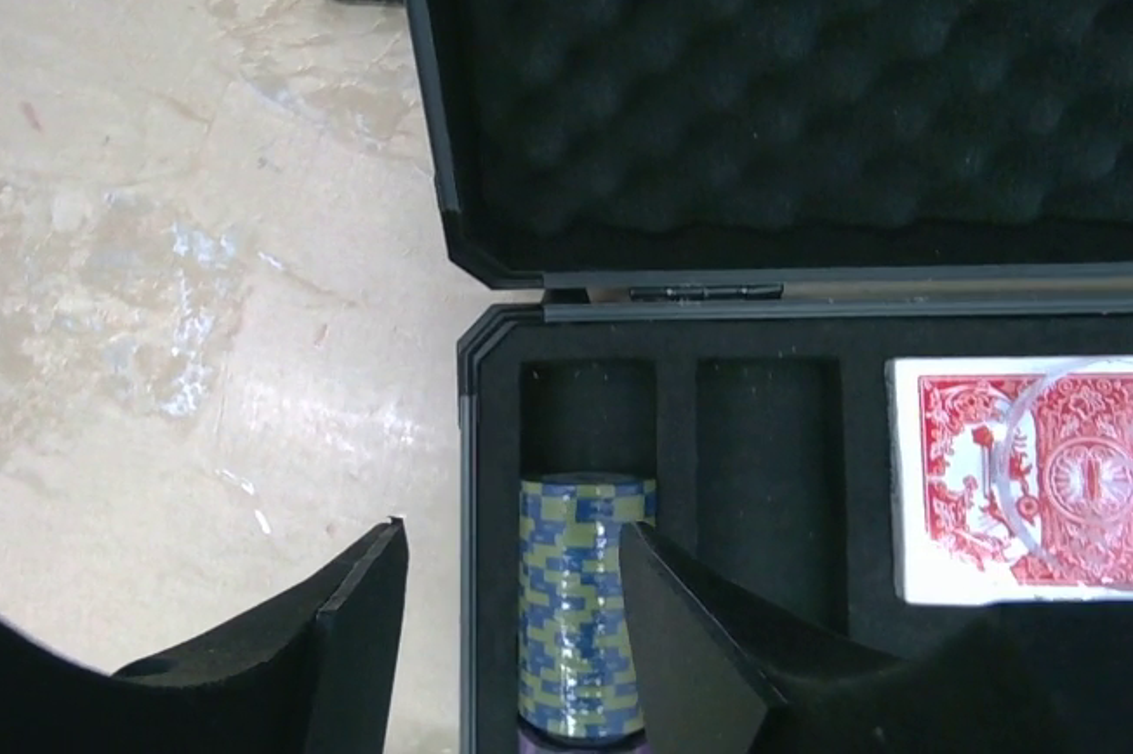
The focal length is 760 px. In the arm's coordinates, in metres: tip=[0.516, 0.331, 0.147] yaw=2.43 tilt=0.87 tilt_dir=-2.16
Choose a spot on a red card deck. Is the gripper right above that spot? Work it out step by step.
Red card deck: at (1071, 457)
Going straight down, the gripper lands at: (545, 506)
Offset right in the picture: about 0.136 m
Offset up in the picture: about 0.012 m
Picture right, in the arm's axes = (cos(yaw), sin(yaw)) = (cos(2.43), sin(2.43)) = (-0.757, 0.653)
Picture up, in the arm's axes = (-sin(yaw), cos(yaw)) = (-0.653, -0.757)
Move = offset right * picture right + offset up * picture up = 0.136 * (-0.757, 0.653) + 0.012 * (-0.653, -0.757) = (-0.111, 0.080) m
Goal = tip + move = (0.516, 0.331) + (-0.111, 0.080) = (0.405, 0.411) m
Distance to move = sqrt((-0.111)^2 + 0.080^2) = 0.137 m
Lined up (within 0.02 m)? 0.137 >= 0.02, so no
